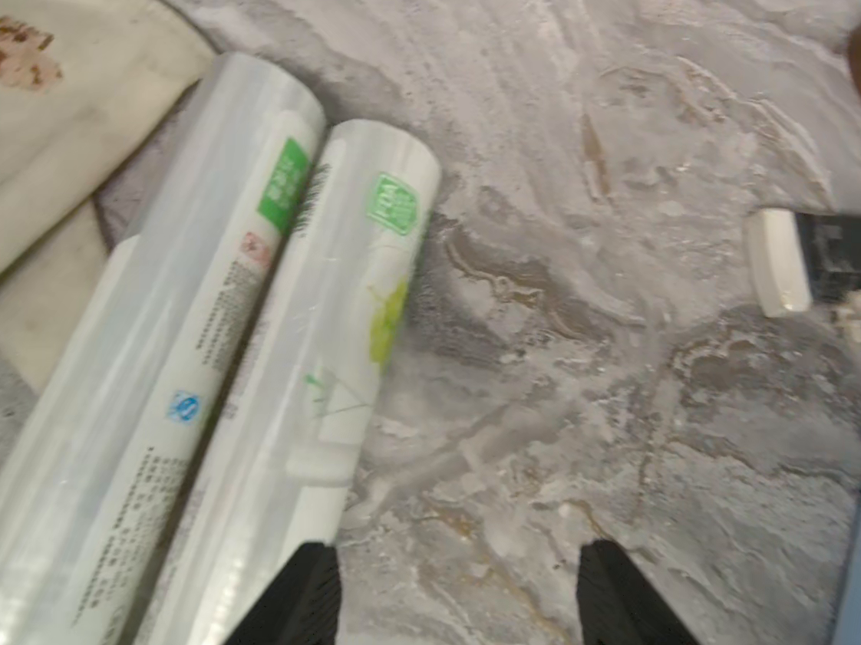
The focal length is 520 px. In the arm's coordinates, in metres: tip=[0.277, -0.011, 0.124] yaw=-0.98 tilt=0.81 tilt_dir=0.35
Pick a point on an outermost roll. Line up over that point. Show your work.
Outermost roll: pixel (273, 481)
Where the gripper would land: (390, 516)
Offset right in the picture: about -0.042 m
Offset up in the picture: about 0.013 m
Picture right, in the arm's axes = (cos(yaw), sin(yaw)) = (cos(-0.98), sin(-0.98)) = (0.557, -0.830)
Picture up, in the arm's axes = (-sin(yaw), cos(yaw)) = (0.830, 0.557)
Move = offset right * picture right + offset up * picture up = -0.042 * (0.557, -0.830) + 0.013 * (0.830, 0.557) = (-0.013, 0.042) m
Target = tip + move = (0.277, -0.011) + (-0.013, 0.042) = (0.264, 0.031) m
Distance to move = sqrt((-0.013)^2 + 0.042^2) = 0.044 m
Lined up already (within 0.02 m)? 0.044 >= 0.02, so no
